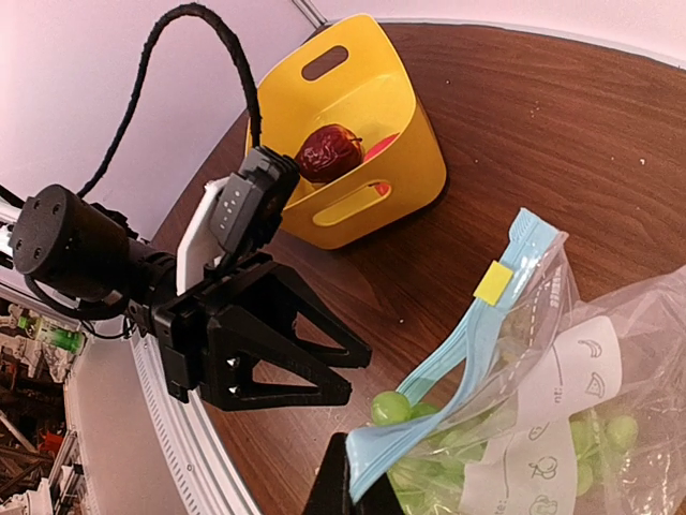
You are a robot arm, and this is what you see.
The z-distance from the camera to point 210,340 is 17.0 cm.
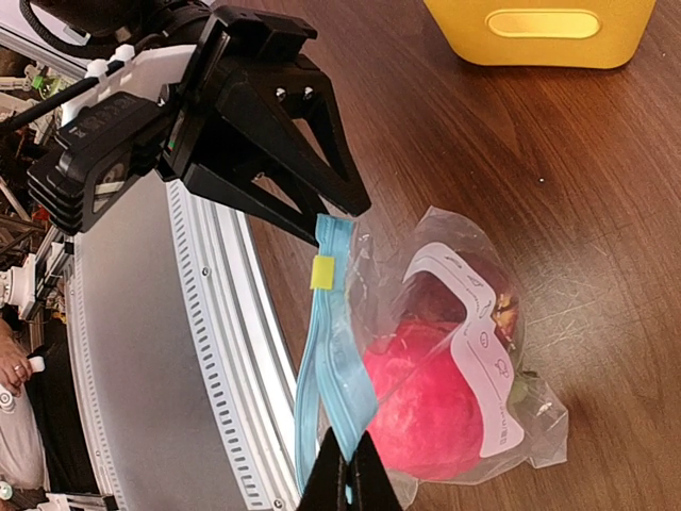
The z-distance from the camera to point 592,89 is 24.1 cm.
